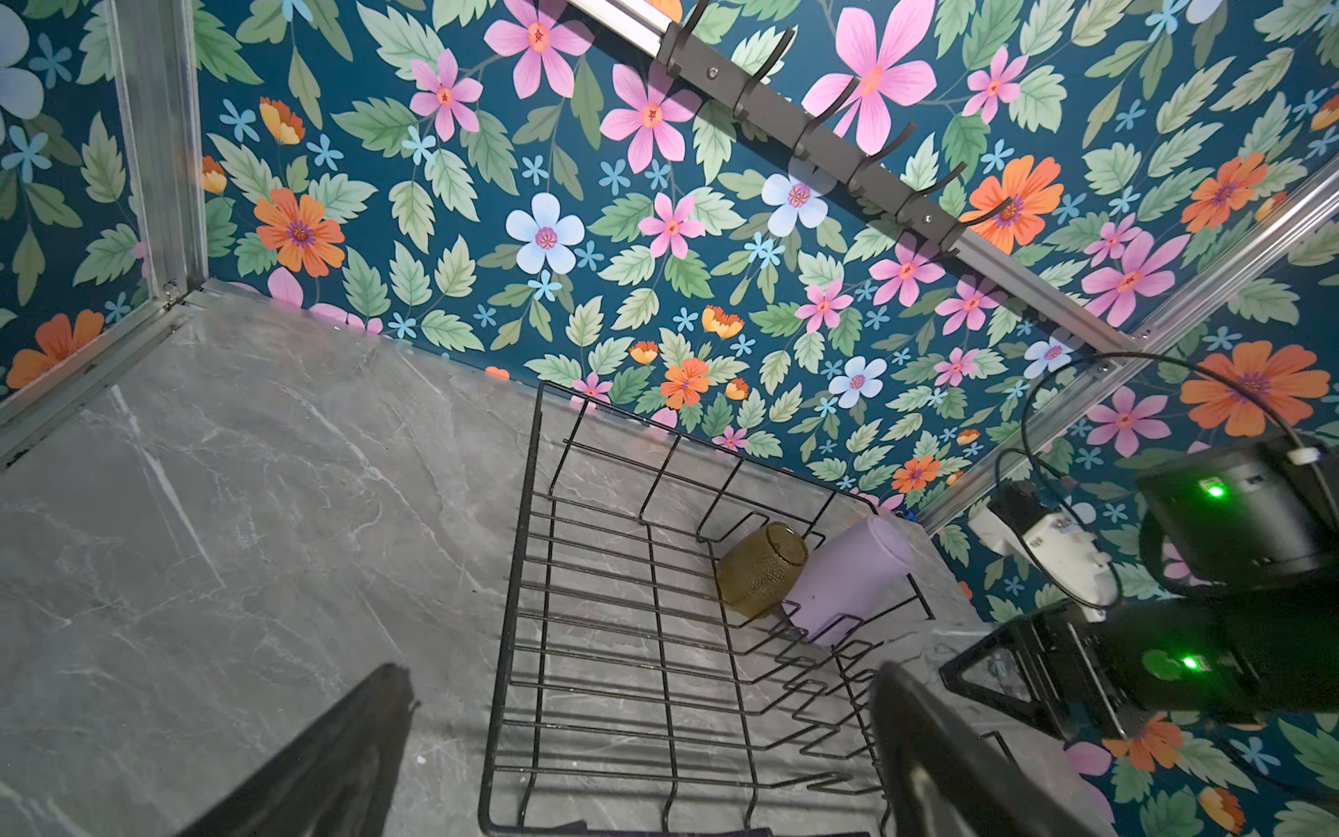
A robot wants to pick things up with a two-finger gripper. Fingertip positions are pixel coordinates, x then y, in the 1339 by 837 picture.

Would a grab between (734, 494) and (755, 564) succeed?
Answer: No

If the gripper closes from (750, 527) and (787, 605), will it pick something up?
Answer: Yes

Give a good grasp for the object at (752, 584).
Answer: [[737, 530], [797, 598]]

